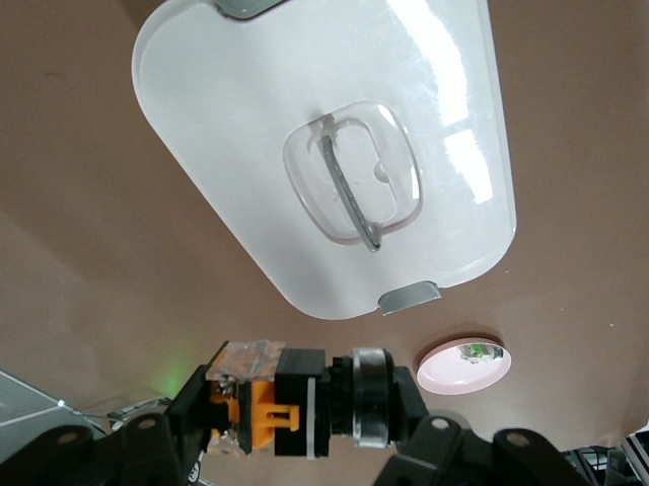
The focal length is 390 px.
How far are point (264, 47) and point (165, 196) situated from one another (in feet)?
0.999

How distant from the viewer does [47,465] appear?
0.092 meters

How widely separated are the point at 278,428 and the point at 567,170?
0.517m

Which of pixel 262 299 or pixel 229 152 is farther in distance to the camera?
pixel 262 299

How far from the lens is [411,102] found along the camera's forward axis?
27.6 centimetres

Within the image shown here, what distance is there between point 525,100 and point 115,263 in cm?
57.4

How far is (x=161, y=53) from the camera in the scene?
0.243 metres

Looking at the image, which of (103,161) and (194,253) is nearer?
(103,161)

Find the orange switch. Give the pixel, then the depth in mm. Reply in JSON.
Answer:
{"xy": [264, 414], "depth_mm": 129}

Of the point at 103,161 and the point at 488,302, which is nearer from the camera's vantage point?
the point at 103,161

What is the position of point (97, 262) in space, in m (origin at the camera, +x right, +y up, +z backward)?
(-0.329, -0.022, -0.558)

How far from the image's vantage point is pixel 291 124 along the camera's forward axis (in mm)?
281

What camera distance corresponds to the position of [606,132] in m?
0.468

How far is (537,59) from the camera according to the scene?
40.8cm

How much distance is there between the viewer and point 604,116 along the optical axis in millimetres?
455

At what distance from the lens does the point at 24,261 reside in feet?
1.803

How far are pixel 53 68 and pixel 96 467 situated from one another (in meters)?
0.427

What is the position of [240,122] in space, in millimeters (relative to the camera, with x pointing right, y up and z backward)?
(-61, 89, -277)
